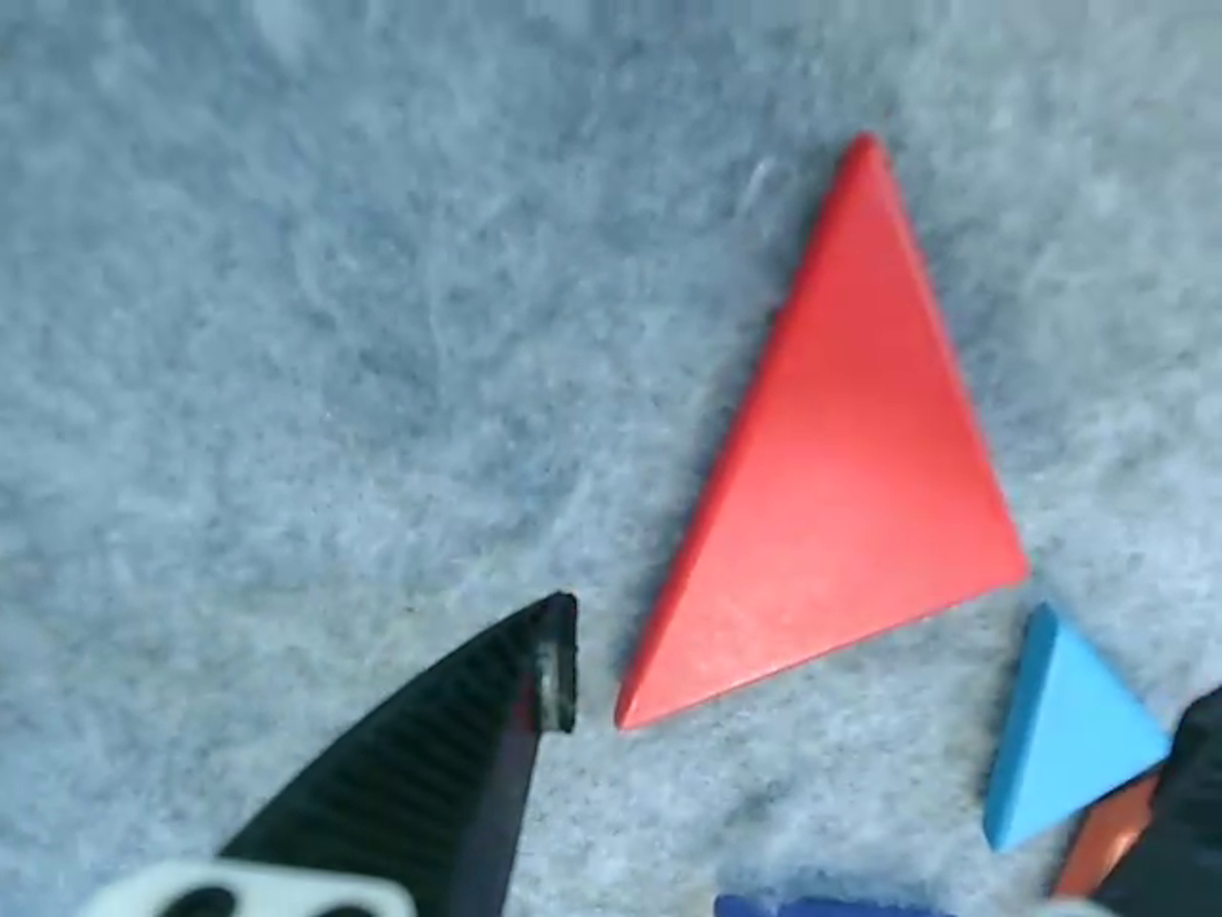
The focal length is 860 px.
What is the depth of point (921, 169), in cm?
11.7
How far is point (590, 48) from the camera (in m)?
0.112
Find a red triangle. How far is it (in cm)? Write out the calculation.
Position in the image: (854, 516)
Edges: (735, 427), (1020, 547)
Size in pixels = sqrt((1020 - 735)^2 + (547 - 427)^2) = 309 px
Physical size: about 4.7 cm
Depth = focal length * physical size / size in pixels = 860 * 4.7 / 309 = 13.1 cm
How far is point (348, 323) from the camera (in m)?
0.124
